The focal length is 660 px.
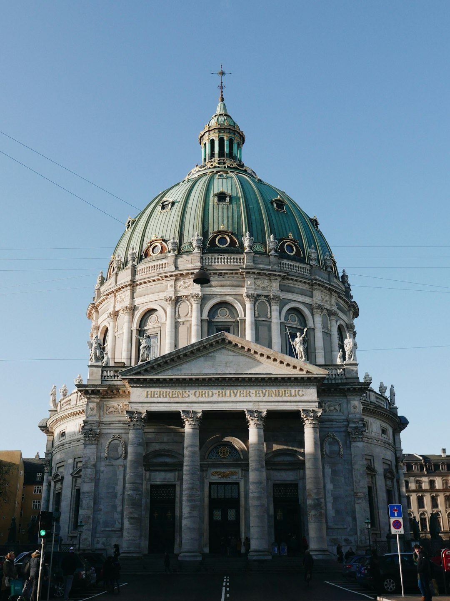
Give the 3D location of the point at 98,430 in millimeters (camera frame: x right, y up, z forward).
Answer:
(-8878, -9125, 46406)

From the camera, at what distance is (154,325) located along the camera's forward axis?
5641cm

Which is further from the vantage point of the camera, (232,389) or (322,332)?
(322,332)

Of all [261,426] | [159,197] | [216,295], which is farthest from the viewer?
[159,197]

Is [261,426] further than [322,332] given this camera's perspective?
No

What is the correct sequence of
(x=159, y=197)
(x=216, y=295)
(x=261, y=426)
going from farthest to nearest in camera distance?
(x=159, y=197), (x=216, y=295), (x=261, y=426)

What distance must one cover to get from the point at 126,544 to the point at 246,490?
364 inches

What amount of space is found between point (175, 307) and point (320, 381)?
669 inches

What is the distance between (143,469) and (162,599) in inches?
746

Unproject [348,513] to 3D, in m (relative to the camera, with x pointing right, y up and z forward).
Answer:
(8.30, -14.31, 44.56)

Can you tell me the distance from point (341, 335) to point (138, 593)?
127ft

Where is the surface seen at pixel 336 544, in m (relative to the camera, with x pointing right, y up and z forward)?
(7.36, -16.06, 43.62)

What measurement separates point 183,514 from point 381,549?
14.1m

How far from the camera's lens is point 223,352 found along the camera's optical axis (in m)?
44.0

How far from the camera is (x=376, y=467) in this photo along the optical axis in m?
53.2

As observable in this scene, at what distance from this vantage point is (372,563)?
26.7 metres

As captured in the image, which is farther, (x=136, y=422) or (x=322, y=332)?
(x=322, y=332)

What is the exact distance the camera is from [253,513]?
39.8 meters

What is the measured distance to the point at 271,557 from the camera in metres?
39.2

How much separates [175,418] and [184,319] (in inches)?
472

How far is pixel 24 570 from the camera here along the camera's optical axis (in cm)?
2294

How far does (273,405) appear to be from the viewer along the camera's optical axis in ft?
139

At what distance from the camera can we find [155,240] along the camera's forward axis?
2359 inches
